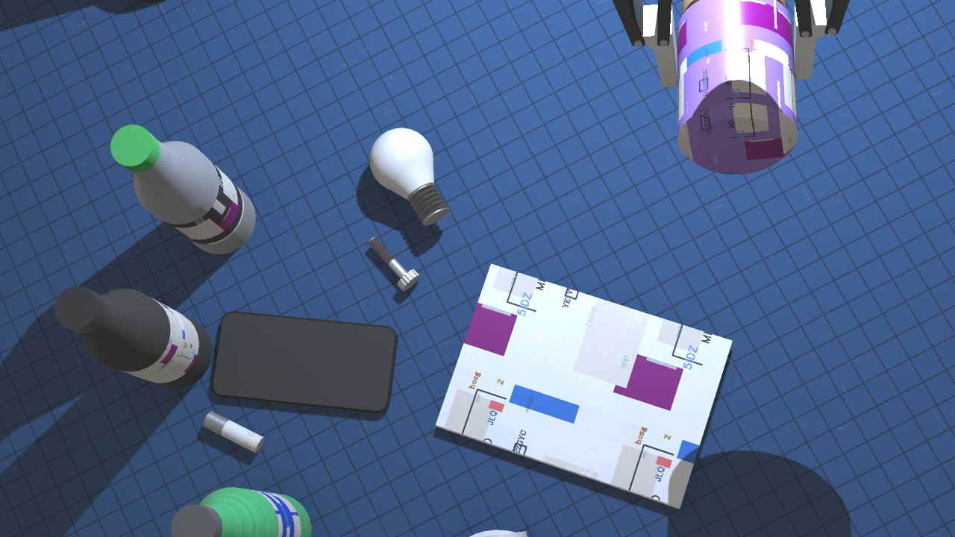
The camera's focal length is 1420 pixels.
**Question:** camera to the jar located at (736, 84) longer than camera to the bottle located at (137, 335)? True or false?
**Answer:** False.

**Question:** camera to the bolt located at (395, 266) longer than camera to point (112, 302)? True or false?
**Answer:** True.

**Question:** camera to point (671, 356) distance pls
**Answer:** Roughly 1145 mm.

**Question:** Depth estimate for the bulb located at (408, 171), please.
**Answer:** Roughly 1156 mm.

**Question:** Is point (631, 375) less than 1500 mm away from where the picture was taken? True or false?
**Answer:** True.

